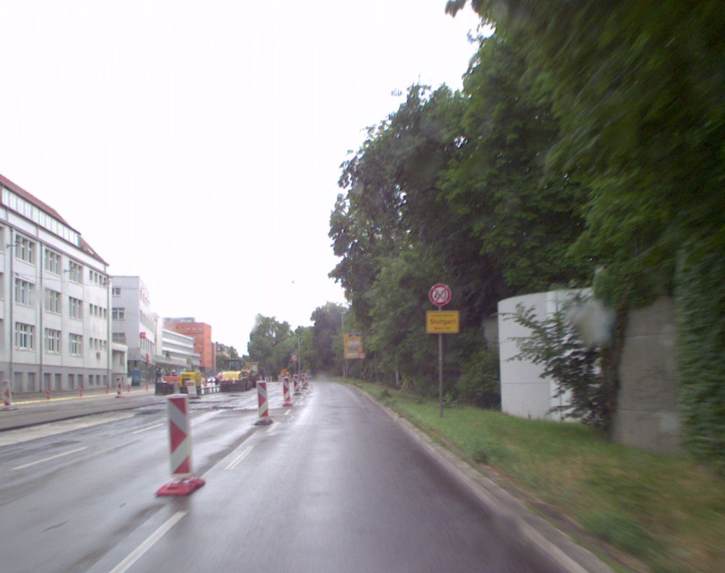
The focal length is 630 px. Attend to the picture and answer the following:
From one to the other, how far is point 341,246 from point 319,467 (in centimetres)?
5962

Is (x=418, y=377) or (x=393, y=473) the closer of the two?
(x=393, y=473)

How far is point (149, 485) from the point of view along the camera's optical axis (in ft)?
26.1

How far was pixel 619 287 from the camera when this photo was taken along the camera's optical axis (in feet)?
44.3

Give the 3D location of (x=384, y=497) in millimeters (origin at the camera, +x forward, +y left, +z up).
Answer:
(7217, -247, -2479)

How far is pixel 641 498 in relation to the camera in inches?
243

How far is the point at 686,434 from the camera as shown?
954 cm

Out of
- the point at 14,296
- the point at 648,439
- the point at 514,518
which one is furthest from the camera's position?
the point at 14,296

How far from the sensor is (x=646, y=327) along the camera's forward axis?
12918 mm

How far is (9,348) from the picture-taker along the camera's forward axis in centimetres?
4962

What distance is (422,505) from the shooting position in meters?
6.87

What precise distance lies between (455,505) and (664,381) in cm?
742

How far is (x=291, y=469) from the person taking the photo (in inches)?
374

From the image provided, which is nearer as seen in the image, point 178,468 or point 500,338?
point 178,468

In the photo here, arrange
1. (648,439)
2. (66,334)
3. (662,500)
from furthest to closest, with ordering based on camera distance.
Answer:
(66,334) > (648,439) > (662,500)

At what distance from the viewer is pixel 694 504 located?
6281 millimetres

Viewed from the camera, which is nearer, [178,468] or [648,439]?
[178,468]

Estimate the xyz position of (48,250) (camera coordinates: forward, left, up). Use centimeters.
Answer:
(5908, 3003, 321)

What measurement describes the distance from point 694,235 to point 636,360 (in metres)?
4.19

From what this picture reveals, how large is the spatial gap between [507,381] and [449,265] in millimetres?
7804

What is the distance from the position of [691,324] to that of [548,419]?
849 cm

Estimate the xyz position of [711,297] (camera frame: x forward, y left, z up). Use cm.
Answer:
(900, -476, -20)

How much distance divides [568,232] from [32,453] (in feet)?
58.6
